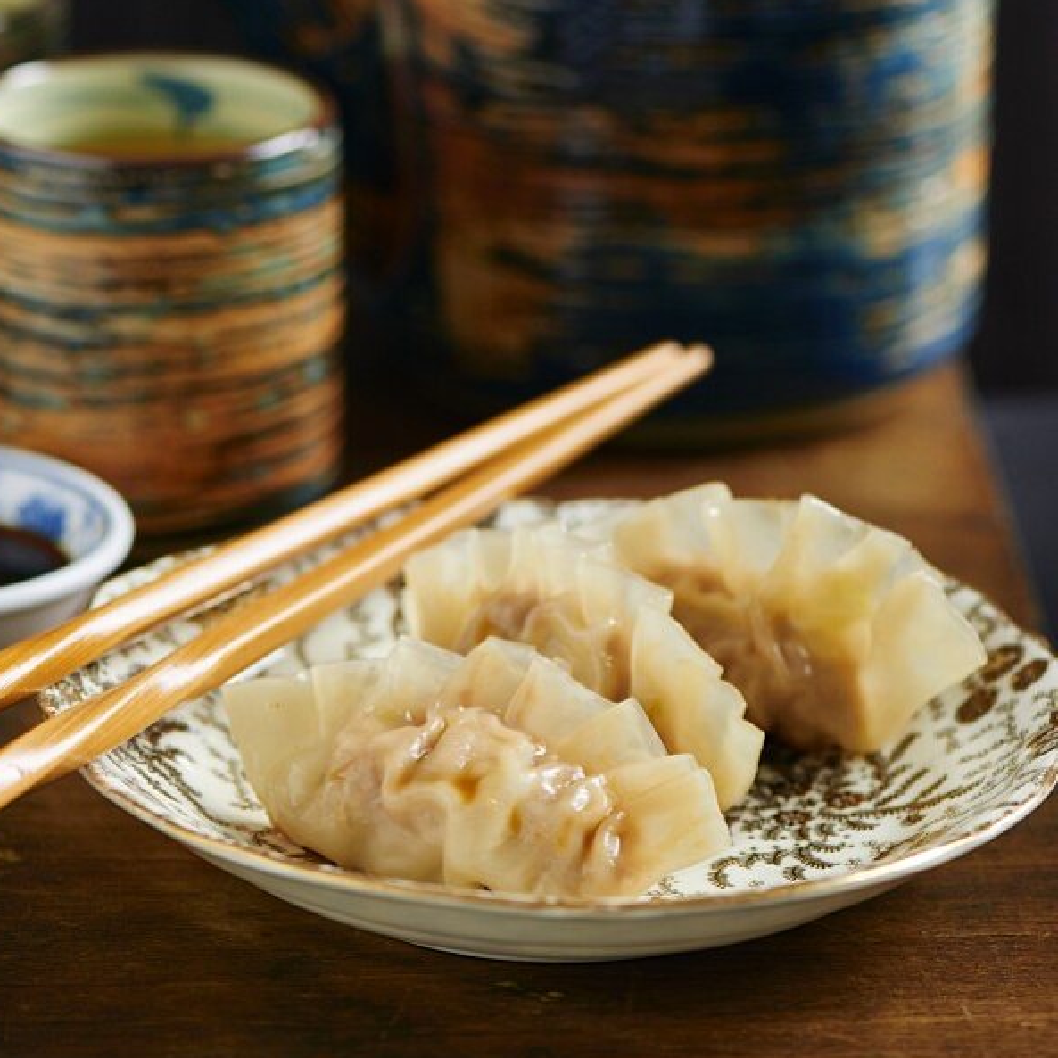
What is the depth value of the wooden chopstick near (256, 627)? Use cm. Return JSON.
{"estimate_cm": 67.2}

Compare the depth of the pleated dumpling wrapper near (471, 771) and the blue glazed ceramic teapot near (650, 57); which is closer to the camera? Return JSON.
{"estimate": "pleated dumpling wrapper"}

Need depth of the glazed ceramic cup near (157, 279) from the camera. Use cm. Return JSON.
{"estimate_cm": 76.1}

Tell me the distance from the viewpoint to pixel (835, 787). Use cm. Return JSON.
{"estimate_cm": 67.8}

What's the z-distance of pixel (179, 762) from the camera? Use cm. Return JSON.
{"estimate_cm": 66.9}

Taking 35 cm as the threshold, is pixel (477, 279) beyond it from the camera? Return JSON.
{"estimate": true}

